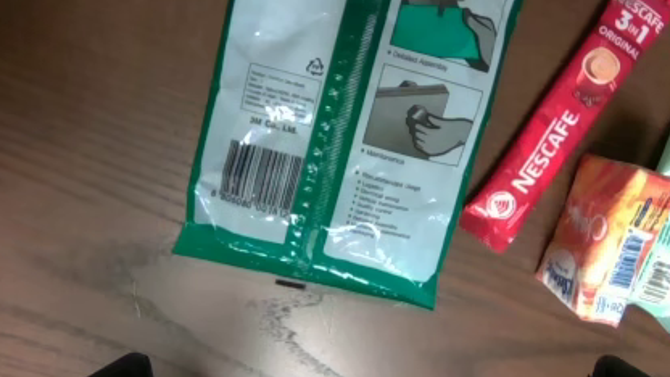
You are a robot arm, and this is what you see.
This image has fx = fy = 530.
1. Does the orange packet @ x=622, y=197 measure narrower than 32 millimetres?
a) Yes
b) No
b
2. Should the orange packet be slid right or left to be centred horizontally, assuming the camera doesn't move?
a) right
b) left
b
